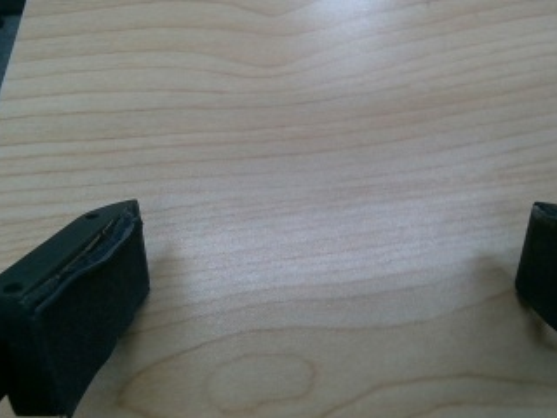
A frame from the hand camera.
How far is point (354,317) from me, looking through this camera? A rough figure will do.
About 103 mm from the camera.
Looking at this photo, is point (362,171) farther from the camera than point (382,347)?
Yep
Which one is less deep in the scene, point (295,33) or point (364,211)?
point (364,211)
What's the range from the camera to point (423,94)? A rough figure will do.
Close to 134 mm.
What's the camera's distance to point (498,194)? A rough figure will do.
Roughly 116 mm.
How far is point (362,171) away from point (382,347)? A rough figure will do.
That's roughly 54 mm.
